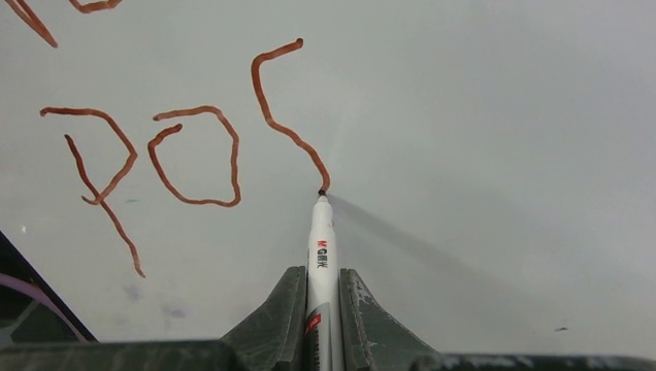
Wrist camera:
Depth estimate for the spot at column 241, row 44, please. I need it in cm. About 16.2 cm from the camera.
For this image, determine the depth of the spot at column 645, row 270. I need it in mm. Looks like 193 mm.
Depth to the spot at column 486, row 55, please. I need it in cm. 15.5 cm or so.
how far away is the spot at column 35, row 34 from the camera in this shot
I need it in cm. Somewhere near 16.9 cm.
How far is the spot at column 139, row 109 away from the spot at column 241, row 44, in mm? Roughly 52 mm in a straight line.
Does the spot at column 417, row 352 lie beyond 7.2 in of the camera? No
